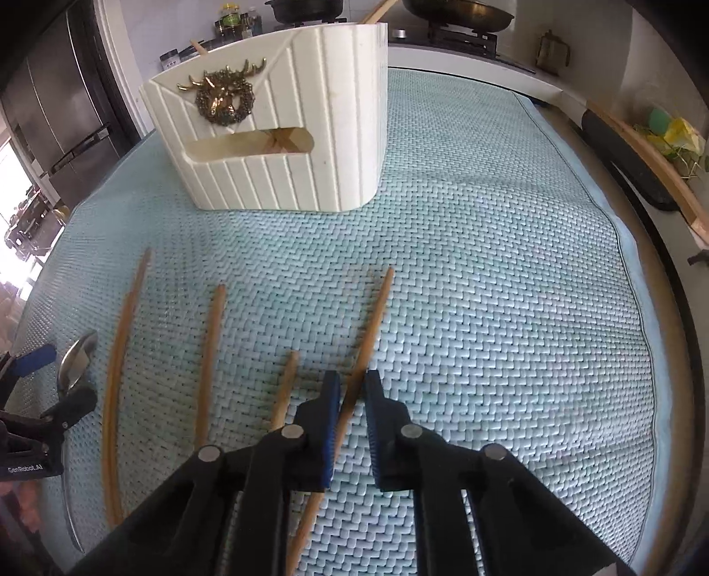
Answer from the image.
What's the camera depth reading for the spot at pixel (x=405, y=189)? About 0.189 m.
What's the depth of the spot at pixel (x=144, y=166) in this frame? About 0.273 m.
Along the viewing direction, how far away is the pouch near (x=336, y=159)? Pouch not found.
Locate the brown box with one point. Not in frame.
